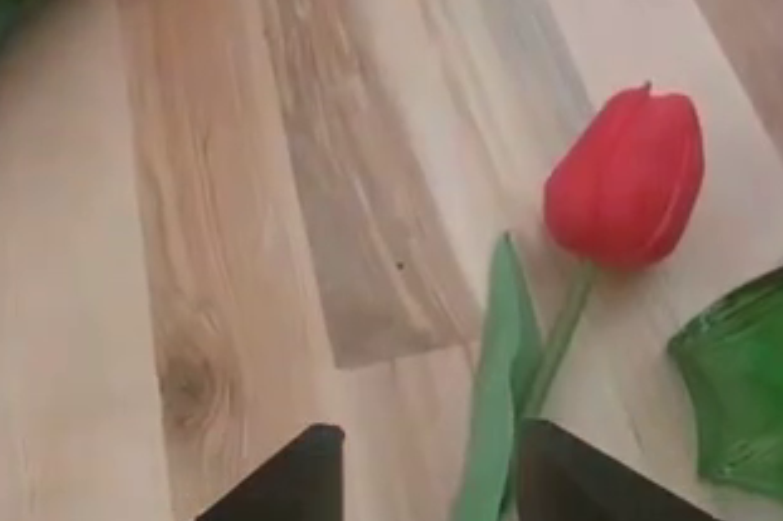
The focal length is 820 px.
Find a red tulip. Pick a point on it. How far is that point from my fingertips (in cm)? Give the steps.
Where the fingertips would meet: at (430, 448), depth ≈ 10.9 cm
Red tulip: at (628, 179), depth ≈ 18.9 cm
Ahead = object depth - fingertip depth = 18.9 - 10.9 = 8.0 cm
Right of the fingertips ≈ 5.4 cm
Down from the fingertips ≈ -4.9 cm
Total distance = √(ahead² + right² + down²) = √(8.0² + 5.4² + (-4.9)²) = 10.8 cm
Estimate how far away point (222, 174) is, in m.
0.23
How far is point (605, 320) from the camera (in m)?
0.20
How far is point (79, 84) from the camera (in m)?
0.24
